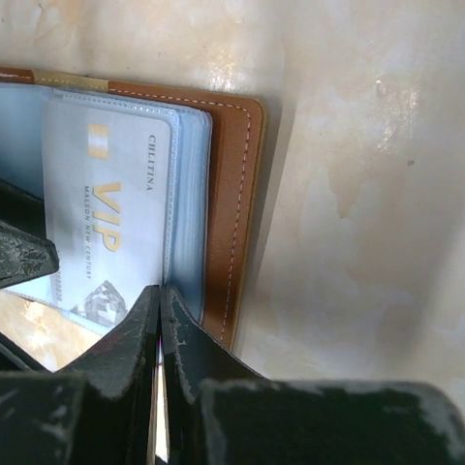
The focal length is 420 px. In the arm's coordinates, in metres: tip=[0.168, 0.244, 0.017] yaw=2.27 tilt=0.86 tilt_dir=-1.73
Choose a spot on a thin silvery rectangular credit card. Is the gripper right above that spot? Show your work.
Thin silvery rectangular credit card: at (105, 147)
Going straight down, the gripper lands at: (174, 286)
Error right in the image ≈ -0.018 m
Error up in the image ≈ 0.050 m
Image right, in the arm's axes = (cos(yaw), sin(yaw)) = (cos(2.27), sin(2.27)) = (-0.644, 0.765)
Image up, in the arm's axes = (-sin(yaw), cos(yaw)) = (-0.765, -0.644)
Move = error right × image right + error up × image up = -0.018 × (-0.644, 0.765) + 0.050 × (-0.765, -0.644) = (-0.027, -0.046) m
Goal = tip + move = (0.168, 0.244) + (-0.027, -0.046) = (0.141, 0.198) m
Length of the move = √((-0.027)² + (-0.046)²) = 0.053 m
Lined up (within 0.02 m)? 0.053 ≥ 0.02, so no
